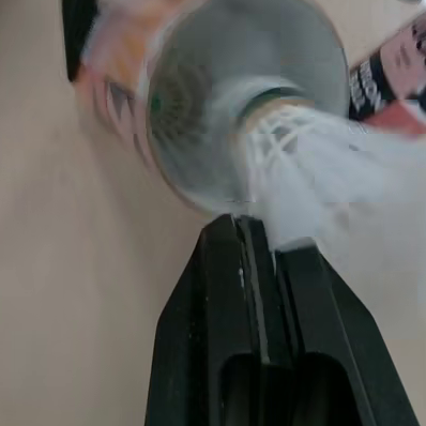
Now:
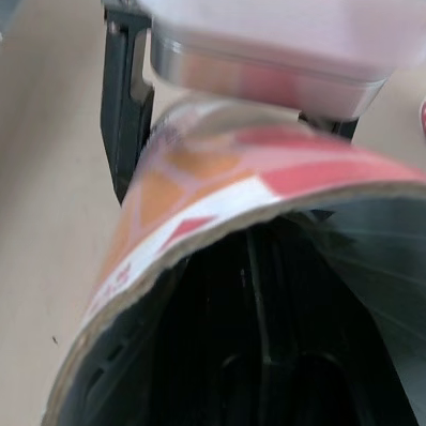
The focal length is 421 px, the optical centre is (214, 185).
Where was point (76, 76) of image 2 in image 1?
[7, 39]
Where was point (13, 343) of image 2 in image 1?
out of view
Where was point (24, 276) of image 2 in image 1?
out of view
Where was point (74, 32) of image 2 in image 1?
[7, 1]
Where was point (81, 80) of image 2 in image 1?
[12, 44]
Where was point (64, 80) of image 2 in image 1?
out of view
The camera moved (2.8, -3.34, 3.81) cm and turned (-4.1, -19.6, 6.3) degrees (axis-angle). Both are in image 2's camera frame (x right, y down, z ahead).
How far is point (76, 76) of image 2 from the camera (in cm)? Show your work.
Match in image 1: (7, 39)
Lens distortion: small
Corrected for the turn = (7, 39) rotated by (4.1, 19.6, -6.3) degrees = (148, 36)
Shift in x = 148 - 76 = 72 px
Pixels from centre = 148 - 214 = -66 px
Depth = (focal length * move right - pixels from centre * move ahead) / shift = (421 * 2.8 - (-66) * 3.81) / 72 = (1178.8 - (-251.46)) / 72 = 1430.26 / 72 = 19.9 cm
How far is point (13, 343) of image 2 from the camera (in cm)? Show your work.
Match in image 1: out of view, so can't triangulate
Estimated depth ≈ 15.5 cm
